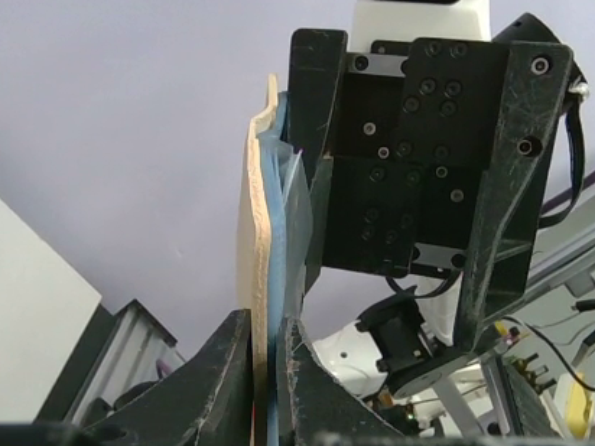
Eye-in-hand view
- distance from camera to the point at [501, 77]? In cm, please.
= 22.4
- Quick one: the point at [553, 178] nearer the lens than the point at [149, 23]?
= No.
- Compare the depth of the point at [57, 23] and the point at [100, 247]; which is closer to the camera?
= point at [57, 23]
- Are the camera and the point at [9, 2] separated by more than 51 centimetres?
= Yes.
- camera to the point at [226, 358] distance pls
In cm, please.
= 10.7
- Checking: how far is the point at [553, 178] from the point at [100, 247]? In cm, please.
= 65.9
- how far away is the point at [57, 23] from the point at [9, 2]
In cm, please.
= 5.7
